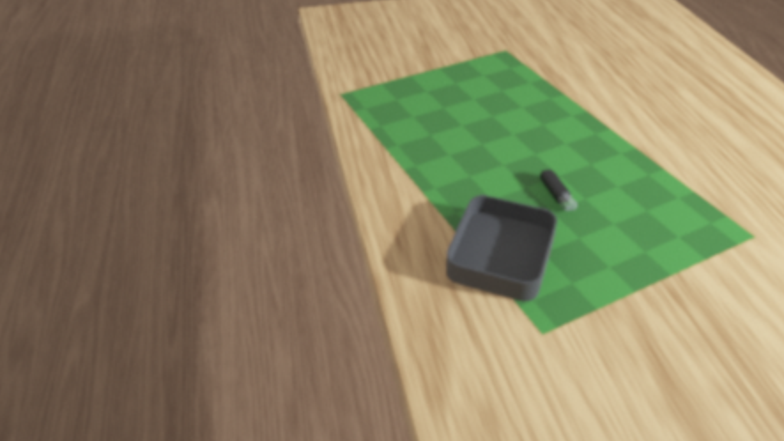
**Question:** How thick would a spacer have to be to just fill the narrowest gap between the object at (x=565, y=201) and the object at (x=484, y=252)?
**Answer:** 0.029m.

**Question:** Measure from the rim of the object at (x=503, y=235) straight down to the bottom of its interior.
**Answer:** 0.020m.

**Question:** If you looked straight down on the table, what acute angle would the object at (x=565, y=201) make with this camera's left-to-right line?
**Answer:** 74°.

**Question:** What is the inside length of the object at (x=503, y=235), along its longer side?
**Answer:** 0.093m.

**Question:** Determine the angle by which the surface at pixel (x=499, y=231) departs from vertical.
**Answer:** 90°.

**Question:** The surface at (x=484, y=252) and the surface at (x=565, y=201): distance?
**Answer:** 0.103m.

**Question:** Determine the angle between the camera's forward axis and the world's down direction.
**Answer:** 48°.

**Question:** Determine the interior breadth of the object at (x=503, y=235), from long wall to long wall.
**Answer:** 0.078m.

